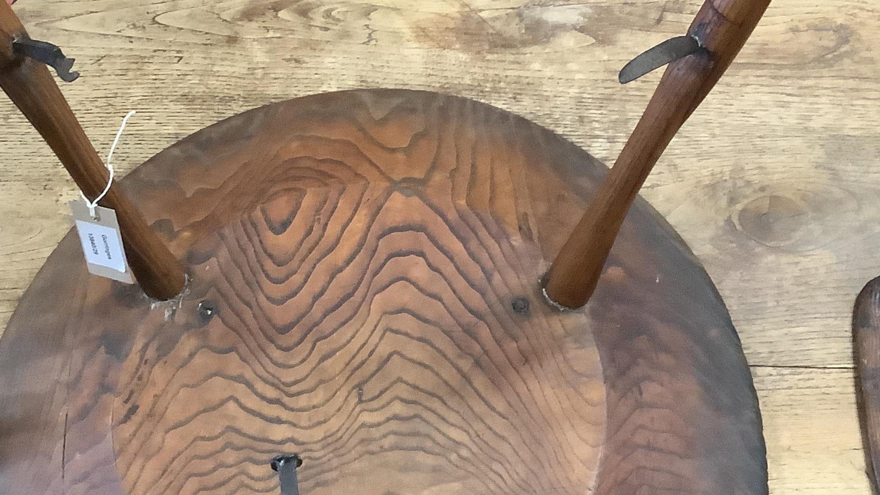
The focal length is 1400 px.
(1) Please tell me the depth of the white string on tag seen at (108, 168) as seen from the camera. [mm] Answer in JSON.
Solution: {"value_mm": 904}
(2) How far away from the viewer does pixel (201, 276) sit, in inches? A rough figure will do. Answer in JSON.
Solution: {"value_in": 40}
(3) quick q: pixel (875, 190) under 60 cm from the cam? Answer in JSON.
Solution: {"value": false}
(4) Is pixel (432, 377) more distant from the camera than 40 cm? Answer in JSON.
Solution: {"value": true}
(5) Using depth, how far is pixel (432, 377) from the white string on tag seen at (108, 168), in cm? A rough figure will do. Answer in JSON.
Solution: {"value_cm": 27}
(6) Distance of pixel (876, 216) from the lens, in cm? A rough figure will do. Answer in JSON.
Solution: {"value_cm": 110}
